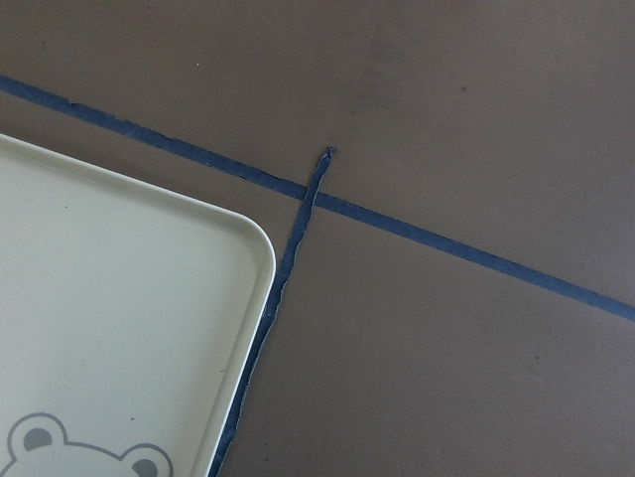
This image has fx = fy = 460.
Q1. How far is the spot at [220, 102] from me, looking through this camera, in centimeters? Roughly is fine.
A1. The depth is 31 cm.

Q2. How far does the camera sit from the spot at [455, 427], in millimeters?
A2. Estimated at 320 mm.

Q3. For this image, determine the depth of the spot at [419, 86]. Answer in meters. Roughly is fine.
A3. About 0.33 m from the camera.

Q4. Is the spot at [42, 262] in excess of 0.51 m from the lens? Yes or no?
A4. no

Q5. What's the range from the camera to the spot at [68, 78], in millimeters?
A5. About 300 mm from the camera.

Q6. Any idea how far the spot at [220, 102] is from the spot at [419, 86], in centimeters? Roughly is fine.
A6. Estimated: 14 cm.

